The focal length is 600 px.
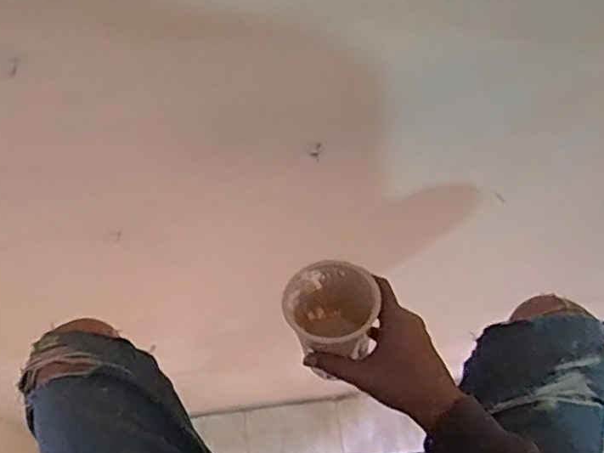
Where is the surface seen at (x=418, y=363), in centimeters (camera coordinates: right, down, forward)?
(10.8, 12.7, 55.7)

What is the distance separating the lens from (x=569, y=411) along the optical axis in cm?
58.6

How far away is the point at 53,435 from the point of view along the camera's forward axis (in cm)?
59.3

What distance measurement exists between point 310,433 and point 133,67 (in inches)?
82.11

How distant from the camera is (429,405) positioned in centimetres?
54.5

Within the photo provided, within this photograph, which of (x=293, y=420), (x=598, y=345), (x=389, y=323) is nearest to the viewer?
(x=389, y=323)

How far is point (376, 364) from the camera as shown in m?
0.559

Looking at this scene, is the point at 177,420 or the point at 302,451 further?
the point at 302,451

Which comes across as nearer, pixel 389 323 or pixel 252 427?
pixel 389 323

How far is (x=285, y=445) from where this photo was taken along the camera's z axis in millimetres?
2463

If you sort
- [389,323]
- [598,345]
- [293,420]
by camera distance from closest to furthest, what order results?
[389,323], [598,345], [293,420]

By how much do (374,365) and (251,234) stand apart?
1.043m

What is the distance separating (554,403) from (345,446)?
197.5 centimetres

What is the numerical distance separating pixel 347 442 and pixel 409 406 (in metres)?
1.999

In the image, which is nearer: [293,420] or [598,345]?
[598,345]

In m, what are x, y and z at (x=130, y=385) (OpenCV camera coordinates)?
(-0.173, 0.160, 0.601)

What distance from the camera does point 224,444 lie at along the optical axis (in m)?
2.485

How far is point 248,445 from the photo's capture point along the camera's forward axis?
8.194ft

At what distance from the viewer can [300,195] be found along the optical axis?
1.350 m

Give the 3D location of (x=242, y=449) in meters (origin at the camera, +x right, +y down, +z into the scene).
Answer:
(-0.249, 0.933, 2.499)

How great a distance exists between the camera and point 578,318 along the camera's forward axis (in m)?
0.645

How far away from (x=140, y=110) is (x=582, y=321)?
53.8 centimetres

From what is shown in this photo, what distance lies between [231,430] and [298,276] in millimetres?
2093
